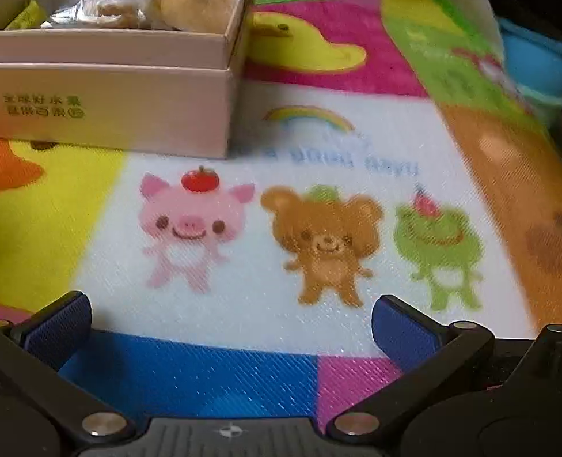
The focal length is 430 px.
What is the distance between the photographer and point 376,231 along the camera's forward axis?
198mm

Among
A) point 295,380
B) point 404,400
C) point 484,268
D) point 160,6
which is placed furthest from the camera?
point 160,6

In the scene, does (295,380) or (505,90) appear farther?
(505,90)

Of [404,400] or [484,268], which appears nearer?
[404,400]

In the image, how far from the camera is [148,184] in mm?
200

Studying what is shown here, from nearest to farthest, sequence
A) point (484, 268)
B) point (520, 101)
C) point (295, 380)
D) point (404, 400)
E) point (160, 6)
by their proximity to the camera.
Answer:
point (404, 400)
point (295, 380)
point (484, 268)
point (160, 6)
point (520, 101)

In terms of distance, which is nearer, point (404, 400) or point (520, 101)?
point (404, 400)

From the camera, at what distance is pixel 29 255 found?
16.0cm

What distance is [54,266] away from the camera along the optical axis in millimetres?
159

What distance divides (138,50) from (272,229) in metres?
0.101

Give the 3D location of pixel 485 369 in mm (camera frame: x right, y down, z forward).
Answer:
(46, 32, 85)

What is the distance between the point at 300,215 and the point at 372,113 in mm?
114

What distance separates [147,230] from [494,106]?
11.24 inches

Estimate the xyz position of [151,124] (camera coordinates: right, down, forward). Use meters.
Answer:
(-0.064, -0.051, 0.201)

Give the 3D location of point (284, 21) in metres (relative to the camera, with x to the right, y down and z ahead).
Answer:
(0.007, -0.198, 0.379)

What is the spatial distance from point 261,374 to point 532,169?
8.92 inches

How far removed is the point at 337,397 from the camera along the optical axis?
0.140 meters

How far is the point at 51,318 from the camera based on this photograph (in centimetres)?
9.9

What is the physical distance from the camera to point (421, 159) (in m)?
0.243

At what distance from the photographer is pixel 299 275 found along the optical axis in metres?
0.175

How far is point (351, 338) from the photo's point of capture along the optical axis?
0.517 ft

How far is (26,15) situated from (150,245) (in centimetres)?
23.5

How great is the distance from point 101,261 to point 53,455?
12.8 cm
